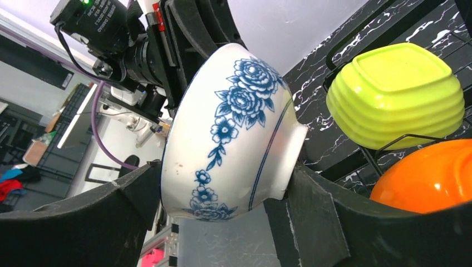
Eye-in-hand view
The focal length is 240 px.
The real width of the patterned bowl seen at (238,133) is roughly seven centimetres.
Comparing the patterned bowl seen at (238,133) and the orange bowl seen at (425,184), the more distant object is the orange bowl.
